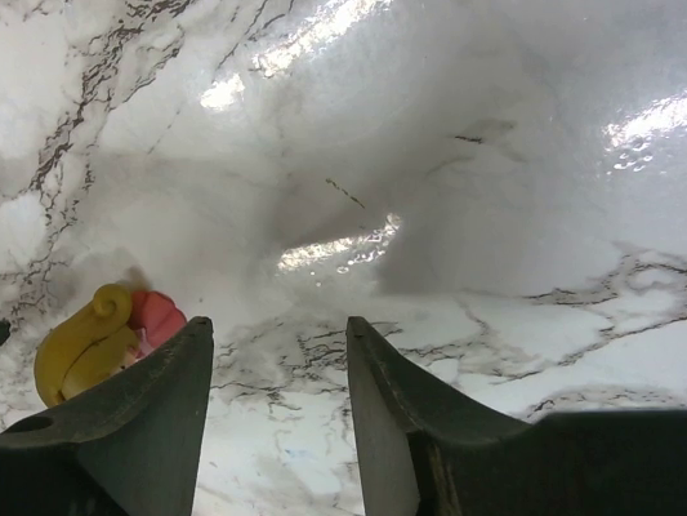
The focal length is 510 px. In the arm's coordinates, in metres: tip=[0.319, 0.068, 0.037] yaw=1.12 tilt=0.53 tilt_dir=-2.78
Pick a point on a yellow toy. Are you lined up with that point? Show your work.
Yellow toy: at (87, 347)
Spot straight below the gripper: (309, 287)
Offset right in the image ≈ -0.071 m
Offset up in the image ≈ -0.022 m
Image right, in the arm's axes = (cos(yaw), sin(yaw)) = (cos(1.12), sin(1.12)) = (0.436, 0.900)
Image up, in the arm's axes = (-sin(yaw), cos(yaw)) = (-0.900, 0.436)
Move = offset right × image right + offset up × image up = -0.071 × (0.436, 0.900) + (-0.022) × (-0.900, 0.436) = (-0.011, -0.073) m
Goal = tip + move = (0.319, 0.068) + (-0.011, -0.073) = (0.308, -0.005) m
Distance to move = √((-0.011)² + (-0.073)²) = 0.074 m
Lined up (within 0.02 m)? 0.074 ≥ 0.02, so no
